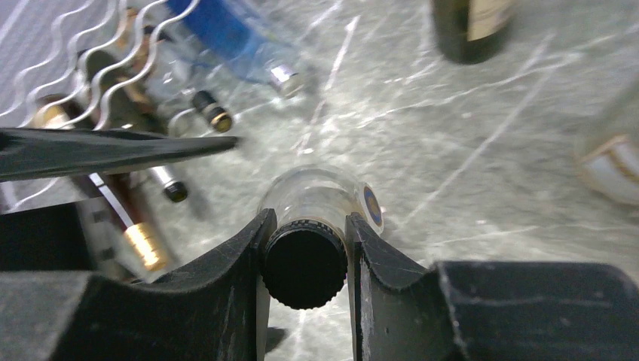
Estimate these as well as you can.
The black cap @ column 304, row 255 or the gold foil cap @ column 139, row 233, which one's closer?
=> The black cap
How long is the gold foil cap @ column 139, row 233 physically?
=> Around 68 mm
What is the distance between the gold foil cap @ column 139, row 233 and the black cap @ column 304, row 255, measured point to point?
=> Around 389 mm
